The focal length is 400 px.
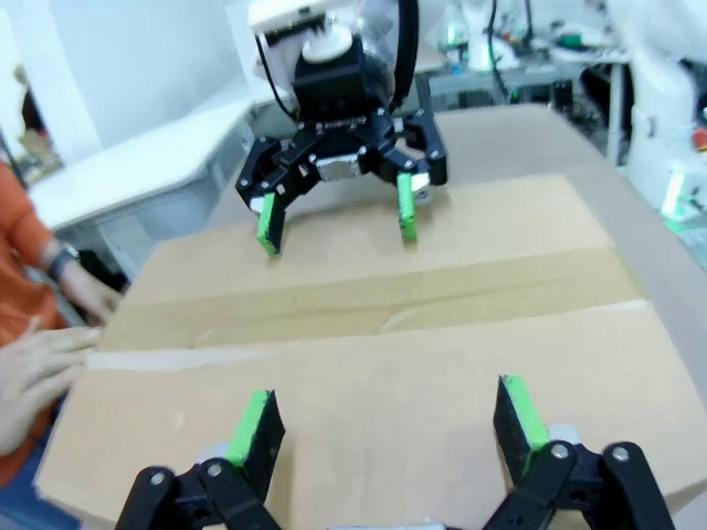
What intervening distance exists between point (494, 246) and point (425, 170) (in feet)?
0.231

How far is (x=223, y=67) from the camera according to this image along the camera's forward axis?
2185mm

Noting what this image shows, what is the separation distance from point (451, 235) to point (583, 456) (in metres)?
0.169

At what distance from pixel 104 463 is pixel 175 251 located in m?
0.191

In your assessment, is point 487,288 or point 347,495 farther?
point 487,288

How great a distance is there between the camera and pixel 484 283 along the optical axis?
0.199m

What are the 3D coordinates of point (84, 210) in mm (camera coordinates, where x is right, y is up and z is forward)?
(-617, 139, 770)

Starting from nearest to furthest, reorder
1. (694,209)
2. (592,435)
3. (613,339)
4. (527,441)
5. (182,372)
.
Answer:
(527,441), (592,435), (613,339), (182,372), (694,209)

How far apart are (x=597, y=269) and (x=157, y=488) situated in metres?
0.213

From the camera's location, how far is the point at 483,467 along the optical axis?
0.415 feet

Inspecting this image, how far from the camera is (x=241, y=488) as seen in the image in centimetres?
8.5

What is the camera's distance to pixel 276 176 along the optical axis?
10.92 inches

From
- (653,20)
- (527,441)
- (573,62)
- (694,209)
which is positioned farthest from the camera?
(573,62)

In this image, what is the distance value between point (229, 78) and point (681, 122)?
2434 millimetres

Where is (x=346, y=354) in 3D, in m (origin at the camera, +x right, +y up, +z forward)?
(-0.003, -0.039, 0.183)

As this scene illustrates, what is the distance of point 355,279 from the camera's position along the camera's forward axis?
0.729 feet

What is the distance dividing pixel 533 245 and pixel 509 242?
0.014m

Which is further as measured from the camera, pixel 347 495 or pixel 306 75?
pixel 306 75

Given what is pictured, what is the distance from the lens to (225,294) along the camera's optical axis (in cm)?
23.8

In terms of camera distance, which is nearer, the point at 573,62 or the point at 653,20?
the point at 653,20

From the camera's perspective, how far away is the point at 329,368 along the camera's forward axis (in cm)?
17.8

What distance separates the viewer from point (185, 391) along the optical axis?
7.16 inches

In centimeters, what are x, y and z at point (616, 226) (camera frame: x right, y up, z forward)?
(28.1, 4.7, 36.2)
